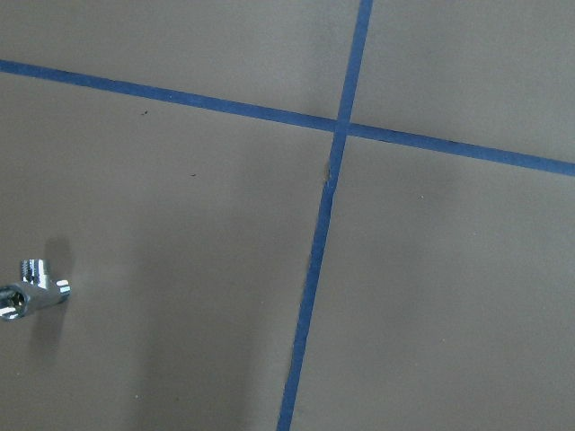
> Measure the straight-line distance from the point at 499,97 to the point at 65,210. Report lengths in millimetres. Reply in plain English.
As the crow flies, the point at 499,97 to the point at 65,210 is 363 millimetres.
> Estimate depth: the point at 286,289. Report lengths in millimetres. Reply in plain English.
The distance from the camera to the point at 286,289 is 331 millimetres.
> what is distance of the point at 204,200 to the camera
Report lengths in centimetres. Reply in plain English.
Measured from the camera, the point at 204,200 is 33.6 centimetres away.
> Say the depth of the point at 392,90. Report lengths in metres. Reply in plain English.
Relative to the camera, the point at 392,90 sits at a depth of 0.336 metres.
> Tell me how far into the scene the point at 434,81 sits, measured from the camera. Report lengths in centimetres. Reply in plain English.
From the viewpoint of this photo, the point at 434,81 is 33.5 centimetres away.
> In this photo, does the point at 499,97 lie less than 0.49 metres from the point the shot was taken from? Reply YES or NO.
YES
